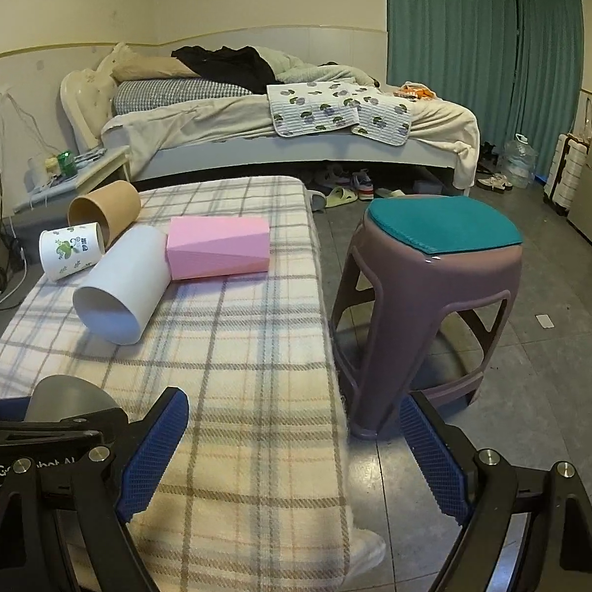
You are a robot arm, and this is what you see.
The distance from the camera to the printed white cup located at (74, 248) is 11.7 inches.
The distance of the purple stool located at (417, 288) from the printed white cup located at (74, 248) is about 18.8 inches.
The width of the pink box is 2.3 inches.
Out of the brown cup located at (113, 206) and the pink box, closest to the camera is the pink box.
